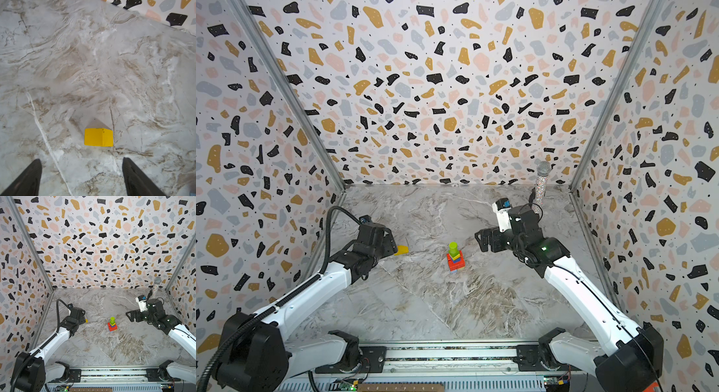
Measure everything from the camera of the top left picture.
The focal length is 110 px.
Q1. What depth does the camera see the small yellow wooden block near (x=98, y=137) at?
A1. about 0.200 m

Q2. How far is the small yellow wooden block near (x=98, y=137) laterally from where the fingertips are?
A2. right by 0.030 m

